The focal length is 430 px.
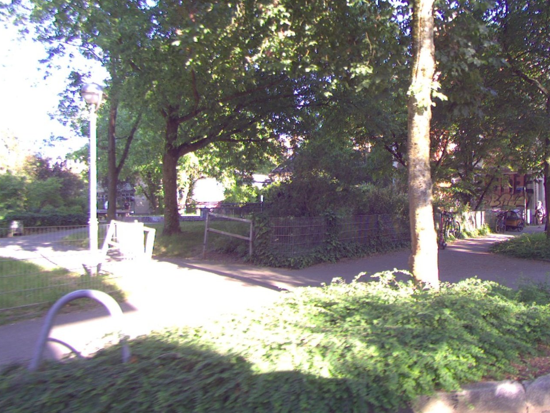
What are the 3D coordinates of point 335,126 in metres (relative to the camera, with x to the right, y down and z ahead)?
(2.83, -3.54, 19.52)

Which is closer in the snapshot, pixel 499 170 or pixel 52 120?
pixel 52 120

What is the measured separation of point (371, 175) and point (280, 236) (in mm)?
3214

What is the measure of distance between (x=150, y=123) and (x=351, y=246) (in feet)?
33.7

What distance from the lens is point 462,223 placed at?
18.4 meters

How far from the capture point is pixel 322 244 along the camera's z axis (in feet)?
35.7

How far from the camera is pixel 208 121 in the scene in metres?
15.6

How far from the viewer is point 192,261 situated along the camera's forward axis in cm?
1146

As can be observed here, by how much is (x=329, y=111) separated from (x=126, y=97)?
8270 millimetres

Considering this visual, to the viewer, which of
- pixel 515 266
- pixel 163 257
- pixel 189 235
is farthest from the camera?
pixel 189 235

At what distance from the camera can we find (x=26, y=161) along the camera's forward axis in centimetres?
4009

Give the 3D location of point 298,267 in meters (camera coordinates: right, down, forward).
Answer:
(0.56, 1.37, 10.00)

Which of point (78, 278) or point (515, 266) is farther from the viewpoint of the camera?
point (515, 266)

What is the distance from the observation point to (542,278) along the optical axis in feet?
25.1

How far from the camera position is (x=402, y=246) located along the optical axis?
546 inches

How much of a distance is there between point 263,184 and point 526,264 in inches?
260

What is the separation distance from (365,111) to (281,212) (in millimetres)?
5067

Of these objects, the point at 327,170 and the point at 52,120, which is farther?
the point at 52,120

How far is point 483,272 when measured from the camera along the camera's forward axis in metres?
8.82

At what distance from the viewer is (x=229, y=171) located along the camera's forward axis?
2456 centimetres

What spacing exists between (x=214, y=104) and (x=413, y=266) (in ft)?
26.3

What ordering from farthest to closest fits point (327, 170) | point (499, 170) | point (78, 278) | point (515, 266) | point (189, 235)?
point (499, 170) → point (189, 235) → point (327, 170) → point (515, 266) → point (78, 278)

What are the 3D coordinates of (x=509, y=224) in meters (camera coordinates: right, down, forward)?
(12.76, 0.95, 22.29)
